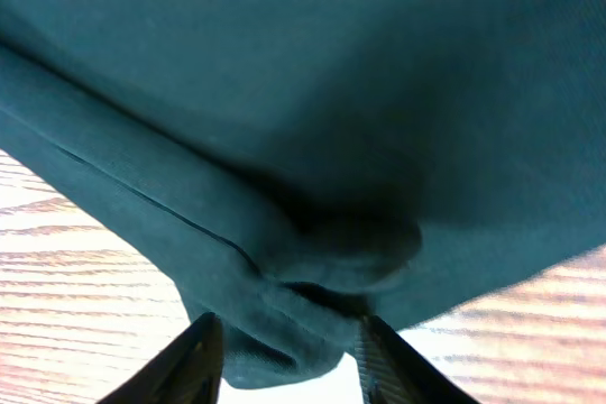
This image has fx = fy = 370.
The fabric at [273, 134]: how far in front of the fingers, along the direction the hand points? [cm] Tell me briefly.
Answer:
4.9 centimeters along the approach axis.
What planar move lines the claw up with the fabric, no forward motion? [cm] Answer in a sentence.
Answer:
Move the gripper 0.5 centimeters left and 4.0 centimeters up.
